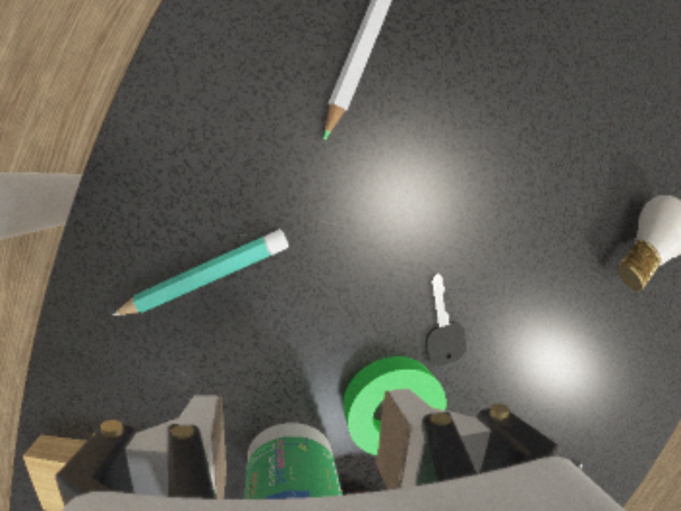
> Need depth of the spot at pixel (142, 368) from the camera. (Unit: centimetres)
I'd say 21.9 cm.
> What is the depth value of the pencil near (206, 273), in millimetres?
It's about 207 mm away.
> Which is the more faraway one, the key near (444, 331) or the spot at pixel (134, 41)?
Farther: the spot at pixel (134, 41)
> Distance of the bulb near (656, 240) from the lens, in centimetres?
Somewhere near 23.3 cm.
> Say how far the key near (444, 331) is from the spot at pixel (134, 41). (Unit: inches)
Roughly 33.6 in in a straight line.
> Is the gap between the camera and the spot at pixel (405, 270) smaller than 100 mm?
No.
